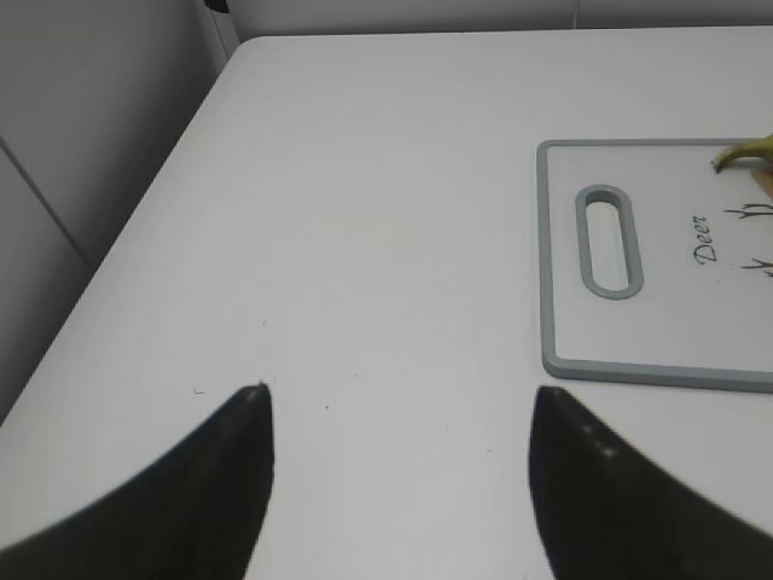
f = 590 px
How distant is the cutting board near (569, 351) from the gripper fingertips? Answer: The fingertips are 0.289 meters from the cutting board.
